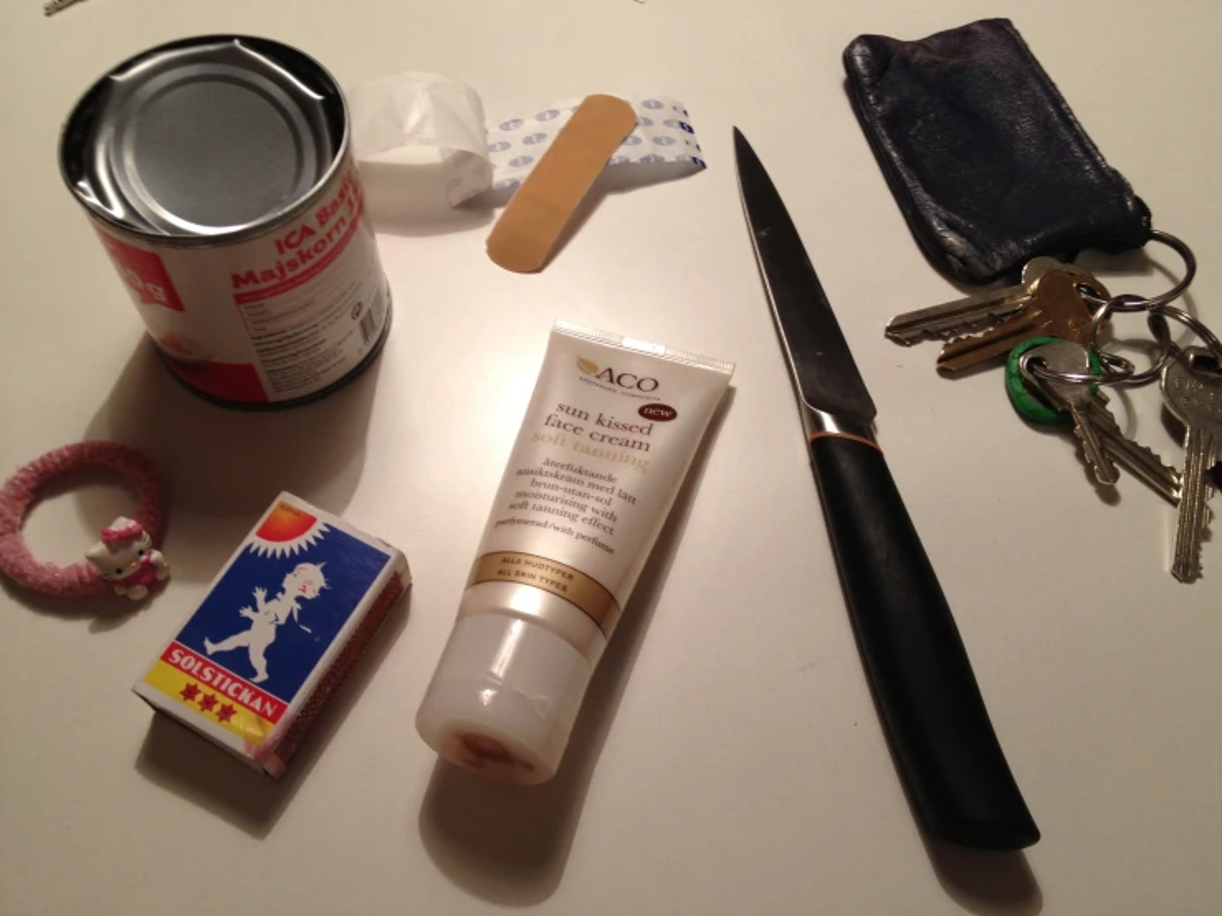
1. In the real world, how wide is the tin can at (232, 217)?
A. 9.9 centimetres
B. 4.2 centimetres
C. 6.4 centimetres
C.
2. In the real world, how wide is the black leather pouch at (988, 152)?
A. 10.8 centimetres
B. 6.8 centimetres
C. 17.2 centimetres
B.
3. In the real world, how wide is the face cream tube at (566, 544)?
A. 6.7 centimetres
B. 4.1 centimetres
B.
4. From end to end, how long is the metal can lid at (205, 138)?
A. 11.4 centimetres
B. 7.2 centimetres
B.
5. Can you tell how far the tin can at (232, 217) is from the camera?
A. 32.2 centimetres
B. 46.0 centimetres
A.
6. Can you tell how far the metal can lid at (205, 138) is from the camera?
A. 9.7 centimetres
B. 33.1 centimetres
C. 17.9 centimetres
B.
